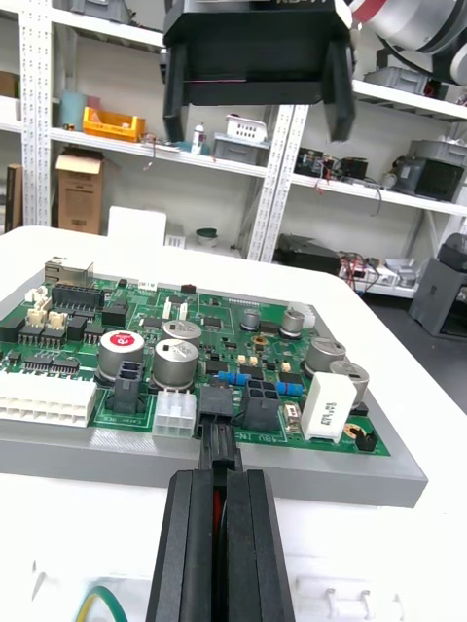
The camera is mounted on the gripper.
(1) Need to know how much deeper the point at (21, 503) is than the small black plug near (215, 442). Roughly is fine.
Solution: Around 2 cm deeper.
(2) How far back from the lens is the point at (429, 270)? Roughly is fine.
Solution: It's roughly 273 cm from the lens.
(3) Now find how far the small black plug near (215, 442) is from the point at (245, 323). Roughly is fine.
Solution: Approximately 11 cm.
